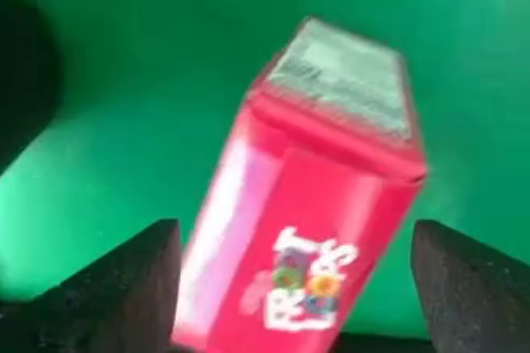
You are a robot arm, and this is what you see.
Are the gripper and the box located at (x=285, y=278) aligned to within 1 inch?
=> Yes
